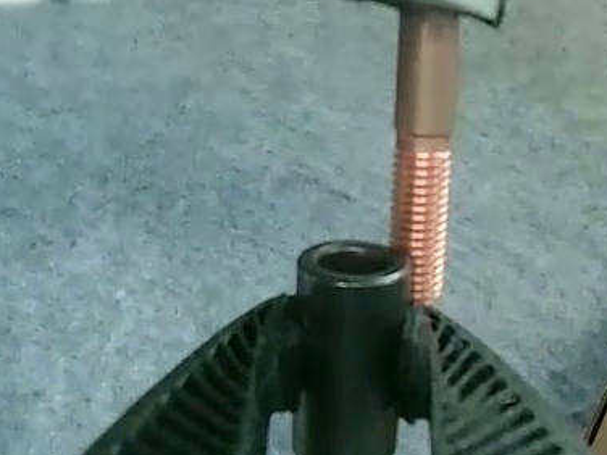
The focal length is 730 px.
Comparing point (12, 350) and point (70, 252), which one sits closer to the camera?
point (12, 350)

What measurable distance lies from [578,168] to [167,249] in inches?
8.16

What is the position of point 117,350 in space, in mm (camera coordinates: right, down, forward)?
(-67, 44, 278)

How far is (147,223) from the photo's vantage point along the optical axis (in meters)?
0.329

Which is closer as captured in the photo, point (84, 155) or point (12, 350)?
point (12, 350)

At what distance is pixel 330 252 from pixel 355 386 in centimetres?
2.3

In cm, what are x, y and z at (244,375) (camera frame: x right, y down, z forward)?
(-0.8, 2.1, 10.8)

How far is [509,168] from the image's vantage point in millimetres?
361

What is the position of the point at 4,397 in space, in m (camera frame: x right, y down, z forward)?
(-0.099, 0.057, 0.263)

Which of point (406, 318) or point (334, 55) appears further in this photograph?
point (334, 55)

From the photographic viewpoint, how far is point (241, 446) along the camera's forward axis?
95 mm

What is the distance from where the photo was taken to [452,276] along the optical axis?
304 millimetres

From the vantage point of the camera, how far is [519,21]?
0.487m

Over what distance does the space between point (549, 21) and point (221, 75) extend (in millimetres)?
235

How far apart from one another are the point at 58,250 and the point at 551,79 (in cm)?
29.3

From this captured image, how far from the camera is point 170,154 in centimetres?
36.8

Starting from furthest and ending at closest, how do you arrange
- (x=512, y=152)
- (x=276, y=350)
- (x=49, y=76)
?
(x=49, y=76) > (x=512, y=152) > (x=276, y=350)

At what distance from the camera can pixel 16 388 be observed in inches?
10.47

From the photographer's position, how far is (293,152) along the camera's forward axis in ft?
1.215

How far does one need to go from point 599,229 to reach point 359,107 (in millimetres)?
148

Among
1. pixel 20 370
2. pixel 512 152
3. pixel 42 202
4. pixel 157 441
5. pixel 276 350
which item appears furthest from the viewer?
pixel 512 152

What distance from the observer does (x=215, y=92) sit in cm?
41.1

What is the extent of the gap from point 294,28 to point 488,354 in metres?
0.395
